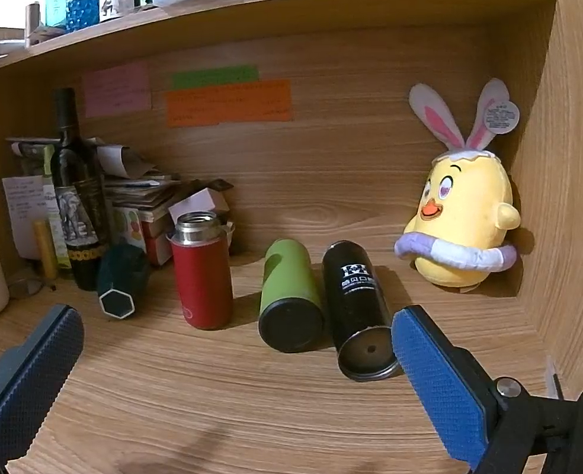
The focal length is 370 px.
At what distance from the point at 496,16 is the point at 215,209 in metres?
0.489

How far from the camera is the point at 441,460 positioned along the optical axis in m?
0.226

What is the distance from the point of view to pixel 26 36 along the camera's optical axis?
35.7 centimetres

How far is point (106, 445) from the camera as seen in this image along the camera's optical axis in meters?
0.238

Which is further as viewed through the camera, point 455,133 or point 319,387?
point 455,133

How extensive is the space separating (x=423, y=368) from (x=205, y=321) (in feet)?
1.115

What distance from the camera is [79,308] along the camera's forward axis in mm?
436

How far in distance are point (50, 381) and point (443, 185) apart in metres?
0.447

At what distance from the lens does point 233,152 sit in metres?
0.576

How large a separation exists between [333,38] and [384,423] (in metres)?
0.494

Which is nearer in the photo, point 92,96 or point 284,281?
point 284,281

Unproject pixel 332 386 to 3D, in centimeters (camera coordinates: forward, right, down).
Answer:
(32.0, 4.1, 13.9)

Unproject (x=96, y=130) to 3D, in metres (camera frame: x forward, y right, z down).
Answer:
(0.596, -0.362, -0.199)

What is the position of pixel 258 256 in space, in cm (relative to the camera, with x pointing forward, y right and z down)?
(60.0, -5.5, 3.2)

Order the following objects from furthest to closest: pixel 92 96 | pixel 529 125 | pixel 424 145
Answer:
pixel 92 96 > pixel 424 145 > pixel 529 125

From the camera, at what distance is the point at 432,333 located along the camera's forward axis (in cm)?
9.6

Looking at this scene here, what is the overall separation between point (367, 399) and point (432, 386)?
239 millimetres

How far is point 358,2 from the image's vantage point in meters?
0.315

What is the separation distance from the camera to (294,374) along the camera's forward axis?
0.338 m

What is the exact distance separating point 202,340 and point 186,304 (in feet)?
0.149

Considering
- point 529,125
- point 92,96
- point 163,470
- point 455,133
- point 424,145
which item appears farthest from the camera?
point 92,96

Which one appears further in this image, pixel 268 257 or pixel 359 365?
pixel 268 257

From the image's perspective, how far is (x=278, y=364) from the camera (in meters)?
0.351
